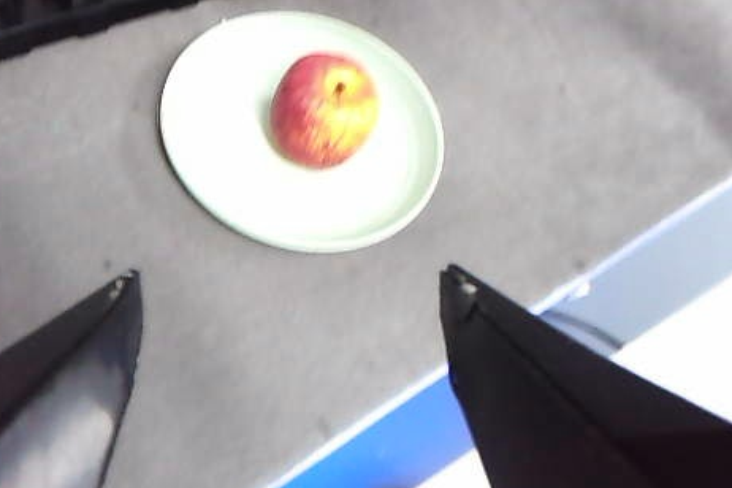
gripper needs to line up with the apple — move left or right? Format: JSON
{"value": "right"}
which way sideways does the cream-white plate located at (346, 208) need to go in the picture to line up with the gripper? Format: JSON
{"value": "left"}
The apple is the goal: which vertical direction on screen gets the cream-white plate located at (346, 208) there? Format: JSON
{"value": "up"}
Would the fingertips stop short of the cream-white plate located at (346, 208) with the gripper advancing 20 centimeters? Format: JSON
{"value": true}
